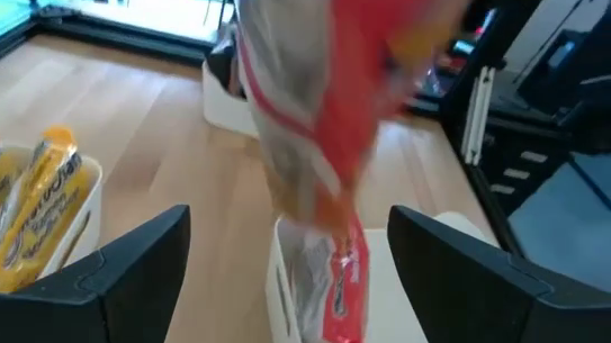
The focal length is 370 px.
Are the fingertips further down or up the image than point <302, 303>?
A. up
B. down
A.
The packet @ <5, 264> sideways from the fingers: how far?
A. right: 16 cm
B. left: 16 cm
B.
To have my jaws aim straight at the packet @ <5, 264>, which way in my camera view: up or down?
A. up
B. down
B.
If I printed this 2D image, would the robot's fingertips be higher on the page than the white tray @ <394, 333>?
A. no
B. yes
B.
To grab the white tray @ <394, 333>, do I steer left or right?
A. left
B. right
B.
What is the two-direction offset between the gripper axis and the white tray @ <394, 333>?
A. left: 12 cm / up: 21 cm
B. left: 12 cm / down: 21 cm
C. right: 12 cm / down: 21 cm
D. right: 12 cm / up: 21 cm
C.
